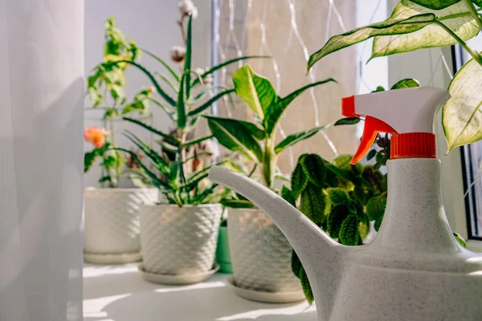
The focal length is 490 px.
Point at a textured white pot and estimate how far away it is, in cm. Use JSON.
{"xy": [259, 253], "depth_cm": 73.5}
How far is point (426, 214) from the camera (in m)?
0.44
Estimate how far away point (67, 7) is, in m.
0.53
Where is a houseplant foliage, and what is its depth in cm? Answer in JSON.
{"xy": [185, 116], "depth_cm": 86.3}
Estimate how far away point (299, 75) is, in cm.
108.4
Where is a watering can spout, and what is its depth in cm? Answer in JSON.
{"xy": [297, 235], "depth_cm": 47.8}
